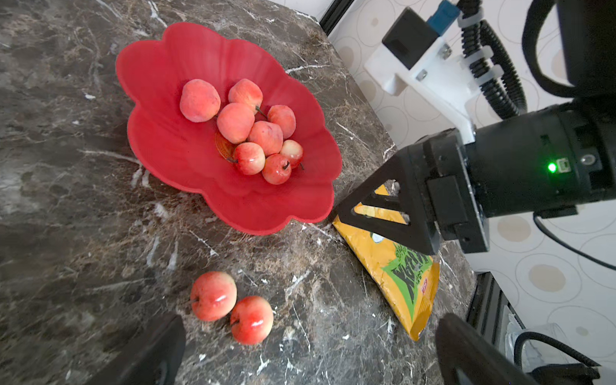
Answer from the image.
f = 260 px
- What distance is the red scalloped fruit bowl located at (x=167, y=142) from the camera at (meters)?
- 0.248m
- What distance is pixel (x=193, y=294) from the camera at (meters)?
- 0.209m
- What distance is pixel (x=549, y=292) from the camera at (meters)?
- 0.559m
- What distance is pixel (x=592, y=49) from the camera at (meters)?
- 0.111m
- What distance is pixel (x=399, y=64) from the camera at (meters)?
- 0.173m
